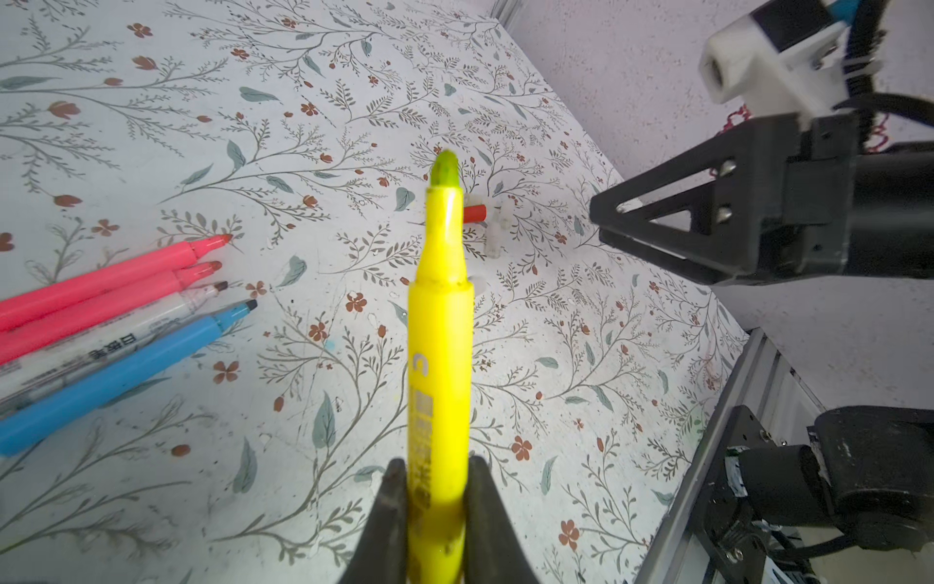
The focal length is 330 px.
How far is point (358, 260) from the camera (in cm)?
27.3
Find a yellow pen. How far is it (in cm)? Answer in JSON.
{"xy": [439, 290], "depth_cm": 6.6}
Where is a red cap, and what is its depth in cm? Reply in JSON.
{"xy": [475, 213], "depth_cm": 34.1}
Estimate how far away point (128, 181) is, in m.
0.22
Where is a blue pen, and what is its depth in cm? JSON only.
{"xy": [108, 384], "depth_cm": 16.4}
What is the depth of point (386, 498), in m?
0.07
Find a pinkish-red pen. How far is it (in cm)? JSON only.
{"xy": [56, 297], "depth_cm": 17.0}
